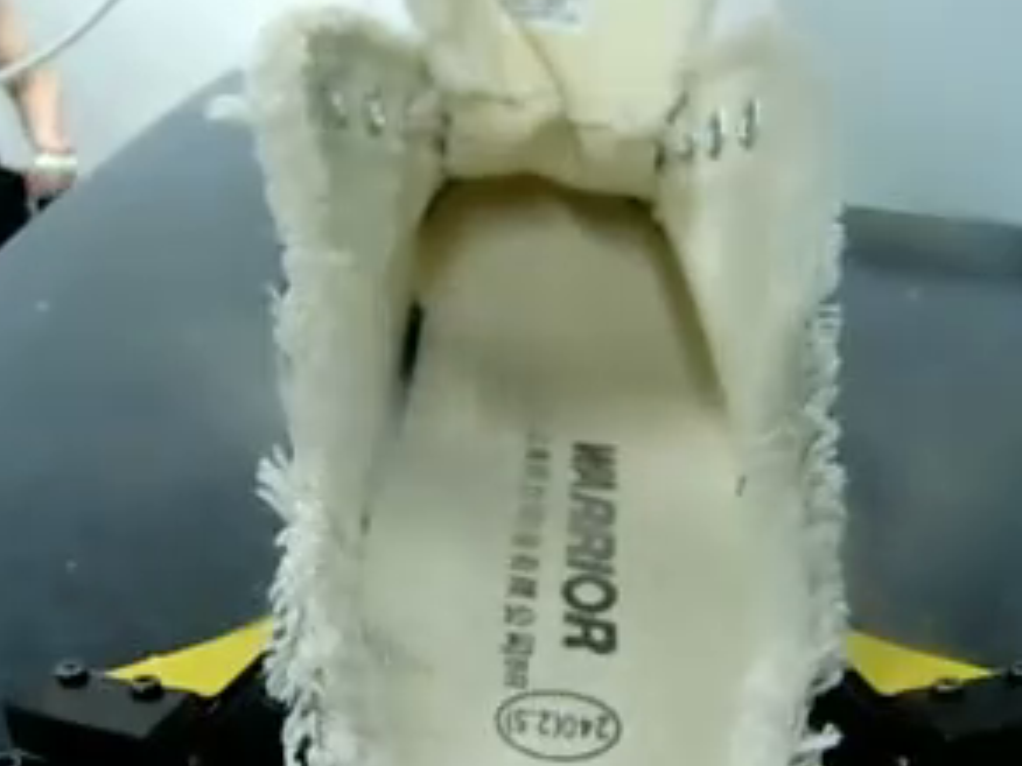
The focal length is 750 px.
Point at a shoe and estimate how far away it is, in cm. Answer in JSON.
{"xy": [558, 473], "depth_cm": 13.7}
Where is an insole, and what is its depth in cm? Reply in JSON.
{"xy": [572, 575], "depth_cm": 11.8}
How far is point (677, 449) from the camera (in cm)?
14.2
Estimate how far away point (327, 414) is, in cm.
9.3
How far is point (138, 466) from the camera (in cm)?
16.1
